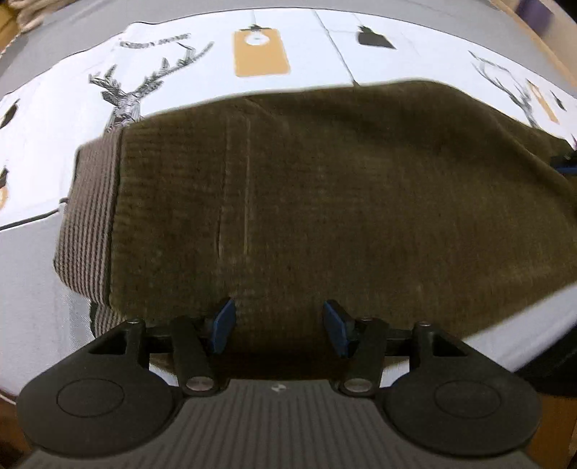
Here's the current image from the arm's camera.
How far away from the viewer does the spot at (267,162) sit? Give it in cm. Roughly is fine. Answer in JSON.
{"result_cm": 18}
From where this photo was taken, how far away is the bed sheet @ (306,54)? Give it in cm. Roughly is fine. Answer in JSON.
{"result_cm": 26}
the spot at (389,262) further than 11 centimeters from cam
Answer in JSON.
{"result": true}
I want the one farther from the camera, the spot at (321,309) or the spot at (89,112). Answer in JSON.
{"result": "spot at (89,112)"}
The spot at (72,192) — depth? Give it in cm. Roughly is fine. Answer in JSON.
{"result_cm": 14}
